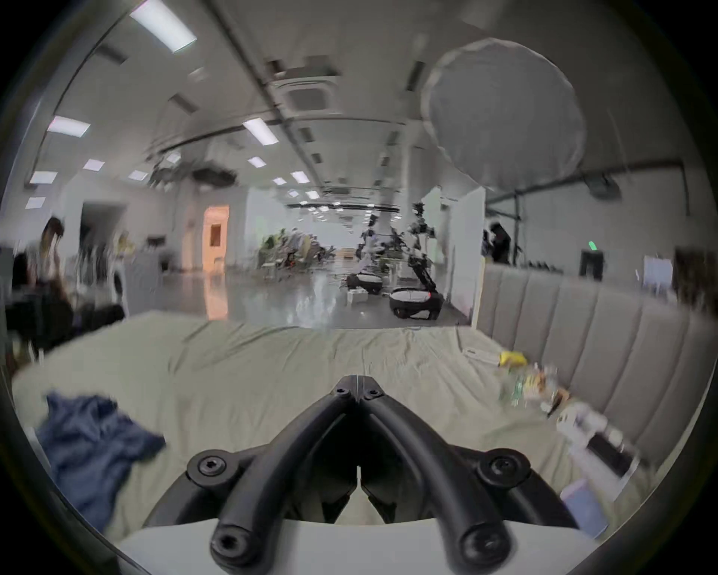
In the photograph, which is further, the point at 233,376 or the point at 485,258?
the point at 485,258

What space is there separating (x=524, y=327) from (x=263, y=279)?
5.652 m

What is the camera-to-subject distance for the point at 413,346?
2.689 ft

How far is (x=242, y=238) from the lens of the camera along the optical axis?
6.244 meters

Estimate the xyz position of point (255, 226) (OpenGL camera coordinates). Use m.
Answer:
(-3.428, 2.027, -6.279)

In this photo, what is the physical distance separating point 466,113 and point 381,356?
46.68 inches

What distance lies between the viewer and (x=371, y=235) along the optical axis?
155.61 inches

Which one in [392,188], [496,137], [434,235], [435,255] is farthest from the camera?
[392,188]

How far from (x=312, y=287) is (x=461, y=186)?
5442mm

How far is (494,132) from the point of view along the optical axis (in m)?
0.707

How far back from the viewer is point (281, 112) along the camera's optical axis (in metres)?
3.174

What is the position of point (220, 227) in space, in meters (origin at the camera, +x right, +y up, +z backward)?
(-4.769, 2.082, -6.082)

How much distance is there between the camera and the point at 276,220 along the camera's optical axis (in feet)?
21.666

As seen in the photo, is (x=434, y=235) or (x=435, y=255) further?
(x=435, y=255)

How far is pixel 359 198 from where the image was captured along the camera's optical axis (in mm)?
6578

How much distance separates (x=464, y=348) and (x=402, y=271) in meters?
4.074

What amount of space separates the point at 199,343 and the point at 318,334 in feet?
1.688

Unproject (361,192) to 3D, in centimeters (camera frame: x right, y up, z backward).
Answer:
(6.9, 312.0, -651.9)

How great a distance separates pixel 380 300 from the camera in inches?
146.58

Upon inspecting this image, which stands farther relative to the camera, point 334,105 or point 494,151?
point 334,105

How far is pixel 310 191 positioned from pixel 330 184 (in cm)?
68.7

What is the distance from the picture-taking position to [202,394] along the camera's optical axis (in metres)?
0.415

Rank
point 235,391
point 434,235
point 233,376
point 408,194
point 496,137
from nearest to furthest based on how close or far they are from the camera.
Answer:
point 235,391 → point 233,376 → point 496,137 → point 434,235 → point 408,194
